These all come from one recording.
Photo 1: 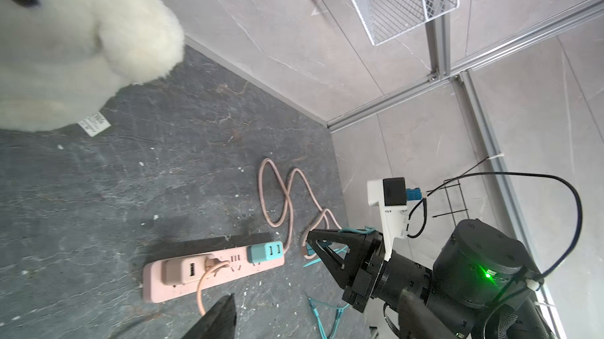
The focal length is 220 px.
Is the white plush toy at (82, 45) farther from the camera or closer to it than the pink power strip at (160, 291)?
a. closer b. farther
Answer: a.
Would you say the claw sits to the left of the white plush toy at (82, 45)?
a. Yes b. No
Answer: b.
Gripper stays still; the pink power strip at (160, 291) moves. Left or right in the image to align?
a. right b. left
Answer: a.
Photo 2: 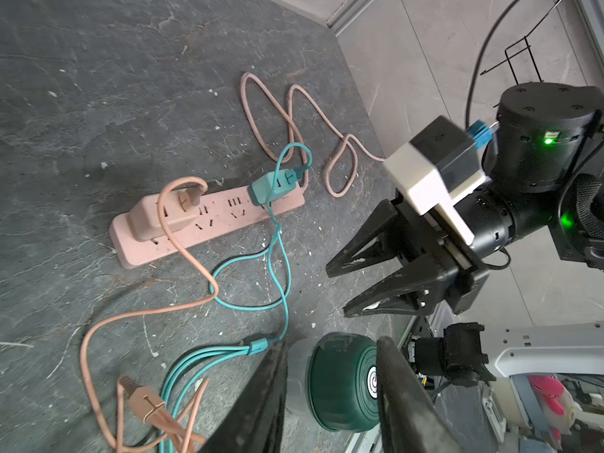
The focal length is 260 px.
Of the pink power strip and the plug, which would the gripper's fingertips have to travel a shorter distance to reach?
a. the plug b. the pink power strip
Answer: a.
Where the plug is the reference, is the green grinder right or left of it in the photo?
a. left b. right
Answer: b.
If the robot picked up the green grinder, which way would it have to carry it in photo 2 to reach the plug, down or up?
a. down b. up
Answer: b.
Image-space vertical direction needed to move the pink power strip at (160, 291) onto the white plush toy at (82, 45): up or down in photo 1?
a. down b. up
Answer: b.
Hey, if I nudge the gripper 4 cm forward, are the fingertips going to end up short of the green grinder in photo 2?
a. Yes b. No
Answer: a.
